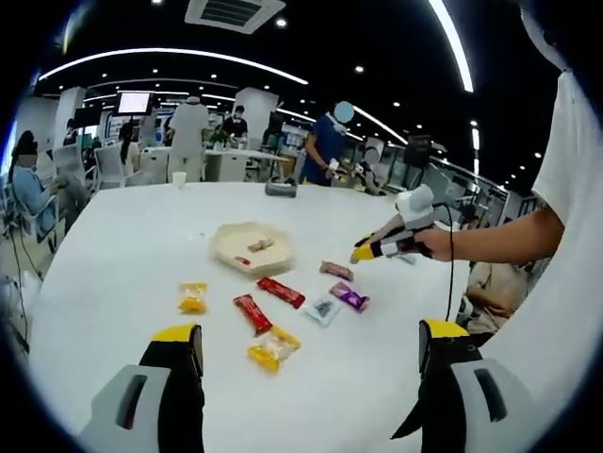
how far is the spot at pixel (223,101) from the spot at pixel (166,114) in real life
(in m) The distance is about 1.91 meters.
So how far away from us is the spot at pixel (223,101) in this picture (m)? The depth is 4.99 meters.
Tell me the distance from the viewpoint to the spot at pixel (404,346). (in m) Approximately 0.30 meters.
